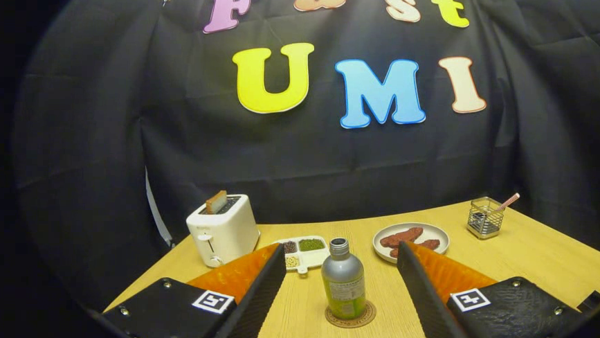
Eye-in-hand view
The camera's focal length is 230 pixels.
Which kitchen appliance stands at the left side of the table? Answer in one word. Toaster
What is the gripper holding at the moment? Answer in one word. Nothing
Where along the depth axis is the bottle near (343, 279), counting from the camera? Use a full sentence. The bottle near (343, 279) lies at roughly 25 centimetres from the camera.
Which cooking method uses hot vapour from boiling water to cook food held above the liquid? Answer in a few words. Steaming
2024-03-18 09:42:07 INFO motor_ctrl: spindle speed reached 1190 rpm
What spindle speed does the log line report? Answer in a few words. 1190 rpm
Can you tell me which is farther away, the toaster near (223, 228) or the surface at (249, 39)? Use a full sentence. Of the toaster near (223, 228) and the surface at (249, 39), the camera is farther from the surface at (249, 39).
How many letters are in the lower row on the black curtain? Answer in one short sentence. There are three letters in the lower row.
i need the depth for the surface at (348, 0)
Use a full sentence. From where the picture was taken, the surface at (348, 0) is about 67 centimetres away.
